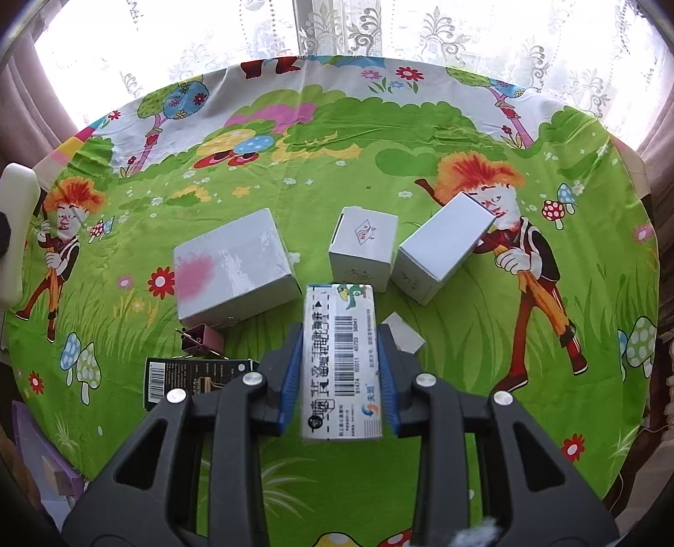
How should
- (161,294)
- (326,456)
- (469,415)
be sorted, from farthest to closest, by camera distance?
(161,294) → (326,456) → (469,415)

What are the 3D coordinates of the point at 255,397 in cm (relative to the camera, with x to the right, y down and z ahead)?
(-2.5, 3.9, 7.2)

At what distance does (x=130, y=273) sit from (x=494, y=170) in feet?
1.39

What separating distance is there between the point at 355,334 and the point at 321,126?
284 mm

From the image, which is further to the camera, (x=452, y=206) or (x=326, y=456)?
(x=452, y=206)

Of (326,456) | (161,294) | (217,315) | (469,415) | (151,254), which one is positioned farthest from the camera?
(151,254)

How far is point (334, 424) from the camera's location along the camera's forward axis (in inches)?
3.39

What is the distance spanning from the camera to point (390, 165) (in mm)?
257

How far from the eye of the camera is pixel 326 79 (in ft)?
1.03

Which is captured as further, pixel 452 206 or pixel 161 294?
pixel 161 294

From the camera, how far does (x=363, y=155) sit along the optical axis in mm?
265

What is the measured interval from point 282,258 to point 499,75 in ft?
1.64

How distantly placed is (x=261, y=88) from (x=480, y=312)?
1.409ft

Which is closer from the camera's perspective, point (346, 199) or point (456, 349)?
point (456, 349)

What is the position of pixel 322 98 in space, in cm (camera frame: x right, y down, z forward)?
(-2.2, -24.8, 31.0)

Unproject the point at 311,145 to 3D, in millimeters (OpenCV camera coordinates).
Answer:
(-31, -151, 280)

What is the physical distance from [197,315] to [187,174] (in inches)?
8.74

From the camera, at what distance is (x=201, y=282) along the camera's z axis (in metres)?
0.17

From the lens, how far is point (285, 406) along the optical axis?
0.236ft

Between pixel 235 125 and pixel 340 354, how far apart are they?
368 mm

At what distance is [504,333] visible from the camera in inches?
6.59

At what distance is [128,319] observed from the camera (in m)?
0.19

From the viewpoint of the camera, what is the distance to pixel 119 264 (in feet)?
0.72
